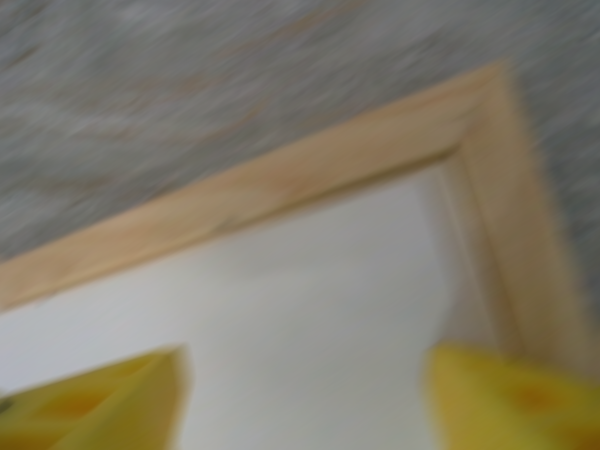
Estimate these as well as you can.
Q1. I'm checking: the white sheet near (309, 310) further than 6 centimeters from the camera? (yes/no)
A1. Yes.

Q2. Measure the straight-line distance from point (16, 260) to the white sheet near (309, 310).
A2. About 12.0 centimeters.

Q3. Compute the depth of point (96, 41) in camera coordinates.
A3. About 14.0 centimeters.

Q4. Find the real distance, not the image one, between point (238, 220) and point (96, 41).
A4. About 9.7 centimeters.

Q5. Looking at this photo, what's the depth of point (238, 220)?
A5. About 11.2 centimeters.

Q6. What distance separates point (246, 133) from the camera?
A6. About 12.1 centimeters.

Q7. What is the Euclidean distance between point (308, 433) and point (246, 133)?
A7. About 10.1 centimeters.

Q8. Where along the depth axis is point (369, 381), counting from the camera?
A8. About 11.2 centimeters.

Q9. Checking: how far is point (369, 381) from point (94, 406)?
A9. About 7.5 centimeters.

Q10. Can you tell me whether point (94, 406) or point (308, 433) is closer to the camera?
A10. Point (94, 406).

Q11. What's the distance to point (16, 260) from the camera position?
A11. About 14.4 centimeters.

